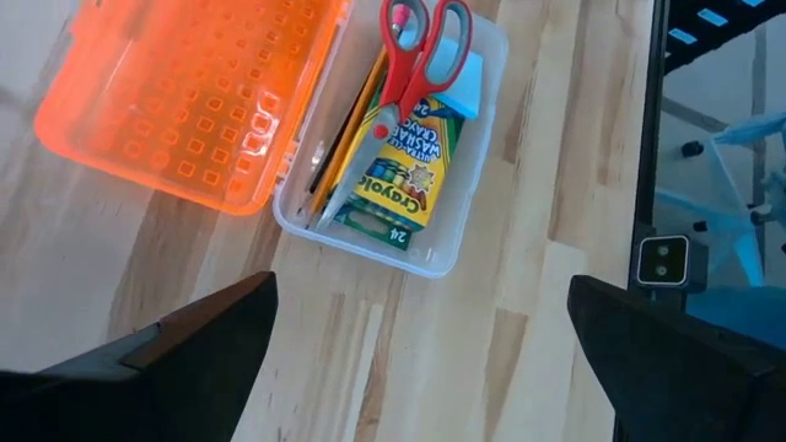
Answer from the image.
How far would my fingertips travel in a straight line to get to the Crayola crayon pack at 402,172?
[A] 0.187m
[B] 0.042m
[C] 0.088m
[A] 0.187m
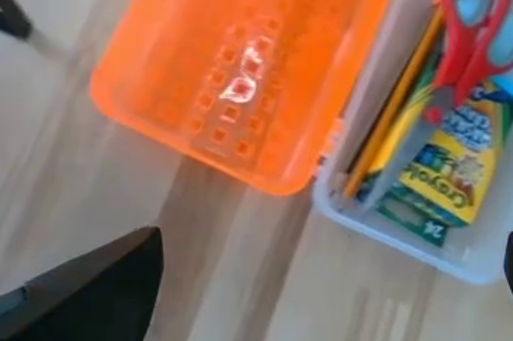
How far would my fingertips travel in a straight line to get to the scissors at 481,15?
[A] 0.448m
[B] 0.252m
[B] 0.252m
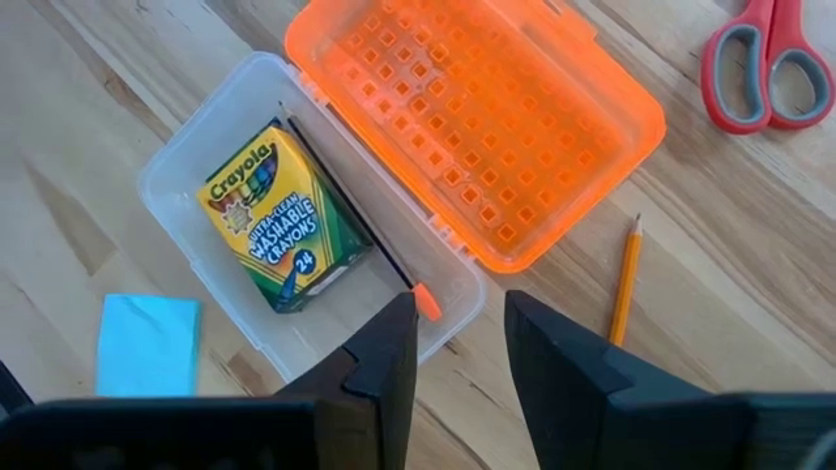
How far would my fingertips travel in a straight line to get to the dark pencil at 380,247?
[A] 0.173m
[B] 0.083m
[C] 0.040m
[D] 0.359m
[A] 0.173m
